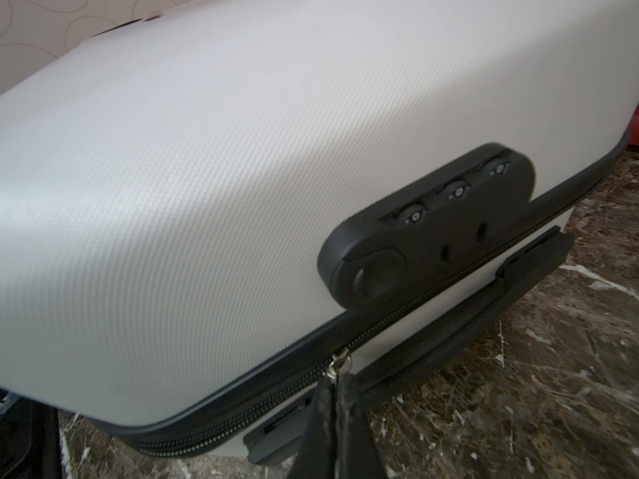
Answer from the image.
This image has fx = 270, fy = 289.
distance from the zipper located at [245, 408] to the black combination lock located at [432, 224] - 8.5 cm.
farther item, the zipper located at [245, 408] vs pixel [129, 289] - The zipper located at [245, 408].
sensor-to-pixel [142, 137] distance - 7.0 cm.
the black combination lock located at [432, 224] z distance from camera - 8.2 cm.
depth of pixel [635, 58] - 10.1 cm.
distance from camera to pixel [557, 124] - 9.9 cm.
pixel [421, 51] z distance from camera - 7.8 cm.
